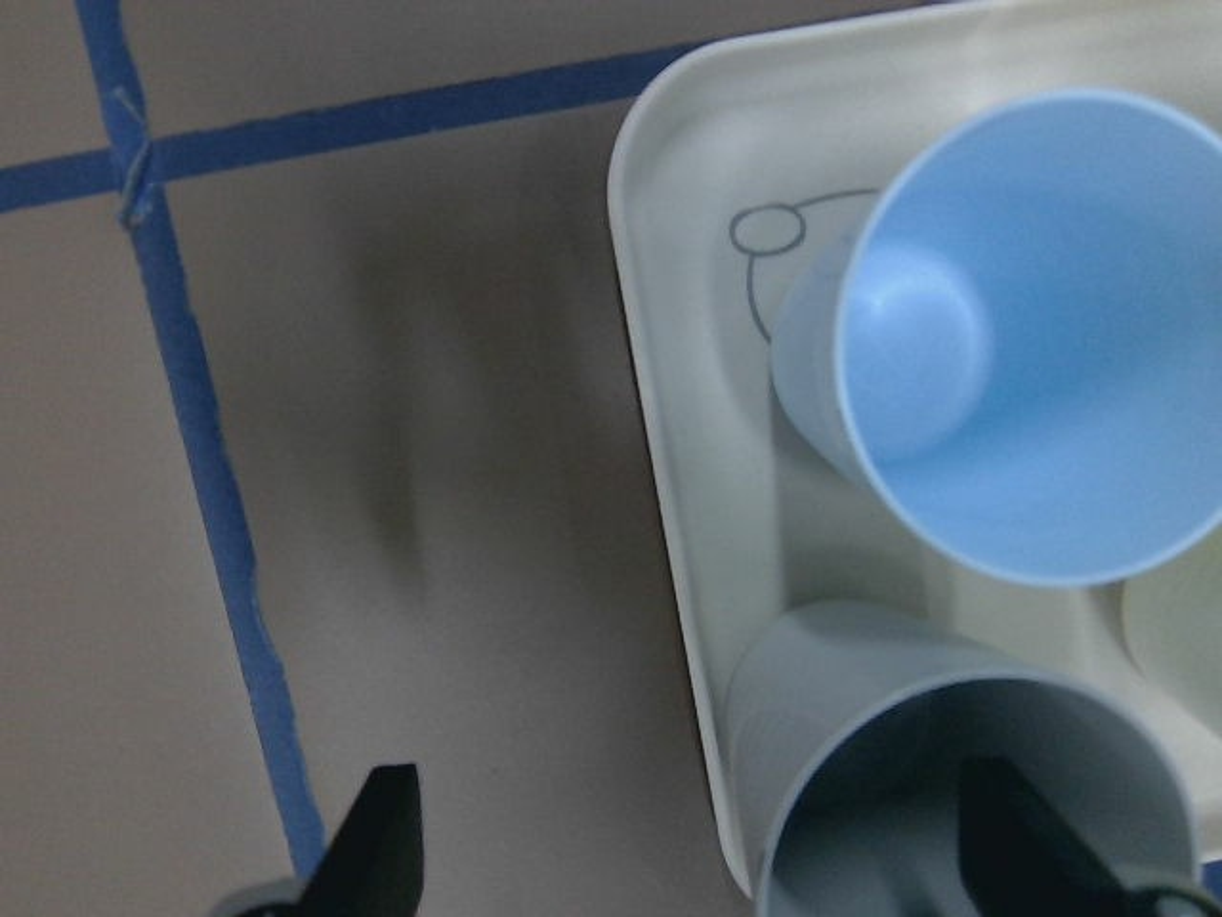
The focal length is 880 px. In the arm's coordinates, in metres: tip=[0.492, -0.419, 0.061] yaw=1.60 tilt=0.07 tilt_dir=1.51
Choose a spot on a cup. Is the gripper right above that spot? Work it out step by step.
Cup: pixel (999, 362)
Where the gripper would land: (648, 665)
Error right in the image ≈ 0.077 m
Error up in the image ≈ 0.075 m
Image right, in the arm's axes = (cos(yaw), sin(yaw)) = (cos(1.60), sin(1.60)) = (-0.029, 1.000)
Image up, in the arm's axes = (-sin(yaw), cos(yaw)) = (-1.000, -0.029)
Move = error right × image right + error up × image up = 0.077 × (-0.029, 1.000) + 0.075 × (-1.000, -0.029) = (-0.077, 0.075) m
New position = tip + move = (0.492, -0.419) + (-0.077, 0.075) = (0.415, -0.344) m
Distance to move = √((-0.077)² + 0.075²) = 0.107 m
Lined up (within 0.02 m)? 0.107 ≥ 0.02, so no
